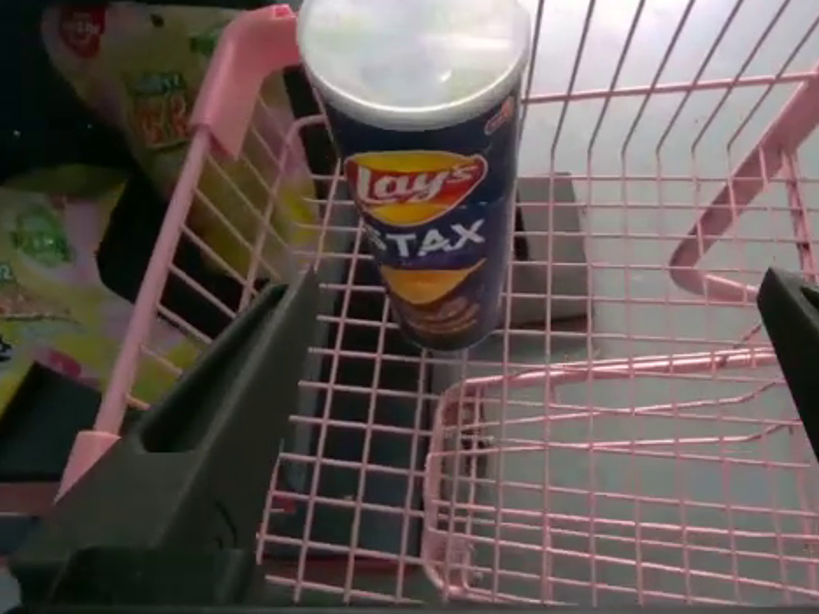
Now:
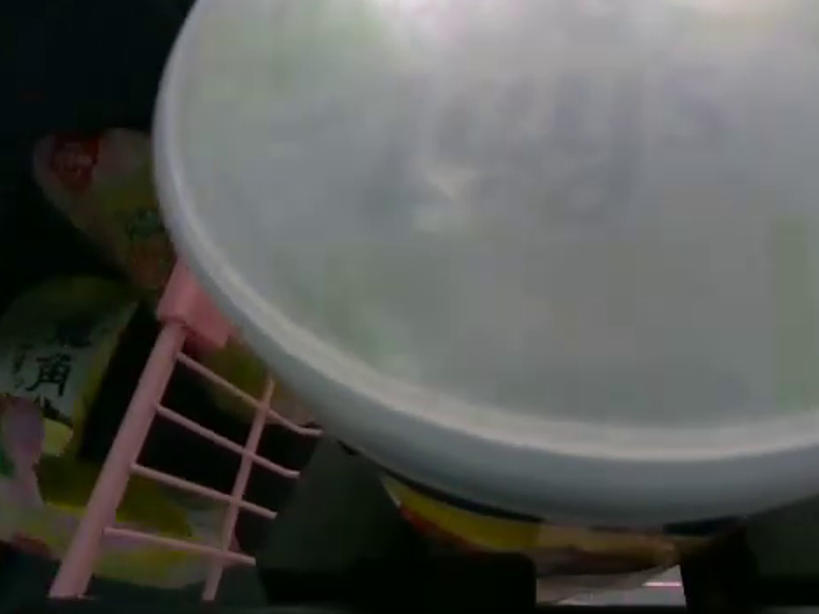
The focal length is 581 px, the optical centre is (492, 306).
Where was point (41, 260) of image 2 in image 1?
[30, 144]
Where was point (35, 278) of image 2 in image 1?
[23, 163]
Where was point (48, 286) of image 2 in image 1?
[35, 172]
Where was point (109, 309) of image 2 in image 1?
[99, 190]
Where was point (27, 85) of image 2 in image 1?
out of view
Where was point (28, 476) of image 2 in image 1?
[87, 261]
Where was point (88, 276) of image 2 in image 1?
[75, 161]
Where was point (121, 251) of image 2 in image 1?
[126, 114]
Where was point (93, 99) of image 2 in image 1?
out of view
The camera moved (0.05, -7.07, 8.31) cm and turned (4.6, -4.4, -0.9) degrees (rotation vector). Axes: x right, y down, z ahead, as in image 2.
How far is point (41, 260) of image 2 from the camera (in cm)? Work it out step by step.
In image 1: (30, 144)
Lens distortion: small
With the camera's turn undone = (30, 144) rotated by (-4.6, 4.4, 0.9) degrees = (108, 194)
Disparity in x = 108 − 41 = 67 px
Pixels from centre = 108 − 492 = -384 px
Depth = (focal length × move right − pixels from centre × move ahead) / disparity = (581 × 0.05 − (-384) × 8.31) / 67 = (29.05 − (-3191.04)) / 67 = 3220.09 / 67 = 48.1 cm
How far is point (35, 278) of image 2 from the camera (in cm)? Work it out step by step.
In image 1: (23, 163)
Lens distortion: small
With the camera's turn undone = (23, 163) rotated by (-4.6, 4.4, 0.9) degrees = (101, 212)
Disparity in x = 101 − 35 = 66 px
Pixels from centre = 101 − 492 = -391 px
Depth = (focal length × move right − pixels from centre × move ahead) / disparity = (581 × 0.05 − (-391) × 8.31) / 66 = (29.05 − (-3249.21)) / 66 = 3278.26 / 66 = 49.7 cm
